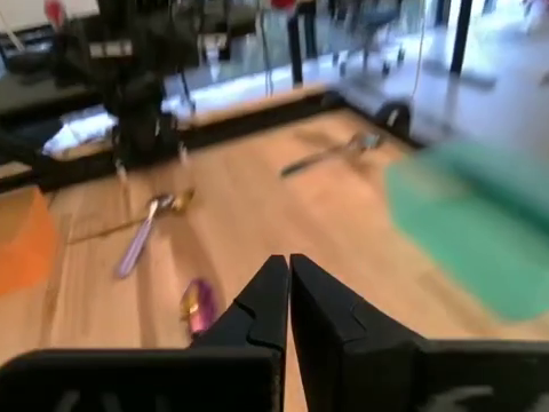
From the wrist camera view, how far is the lavender handle seen at (134, 251) from the fingertips, in inches? Number only.
=> 14.8
